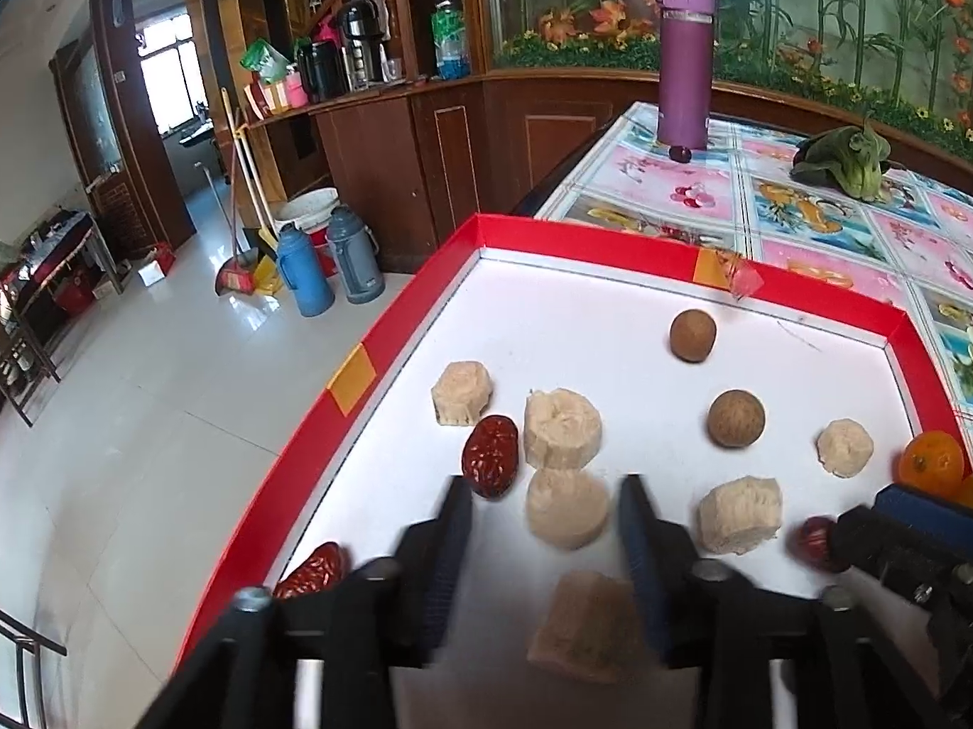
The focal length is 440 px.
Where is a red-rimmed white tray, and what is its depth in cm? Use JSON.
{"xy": [406, 344], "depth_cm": 18.9}
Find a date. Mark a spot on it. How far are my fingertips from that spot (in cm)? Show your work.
Where the fingertips would meet: at (542, 492), depth: about 13.1 cm
Date: at (491, 456), depth: about 14.1 cm
Ahead = object depth - fingertip depth = 14.1 - 13.1 = 1.0 cm
Right of the fingertips: about -1.6 cm
Down from the fingertips: about -0.9 cm
Total distance = sqrt(ahead^2 + right^2 + down^2) = sqrt(1.0^2 + (-1.6)^2 + (-0.9)^2) = 2.1 cm
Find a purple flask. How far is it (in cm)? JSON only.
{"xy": [683, 60], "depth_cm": 36.7}
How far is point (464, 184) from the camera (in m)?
1.379
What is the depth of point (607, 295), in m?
0.223
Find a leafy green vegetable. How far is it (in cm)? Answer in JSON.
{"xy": [843, 160], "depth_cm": 33.8}
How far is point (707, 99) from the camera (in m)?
0.403
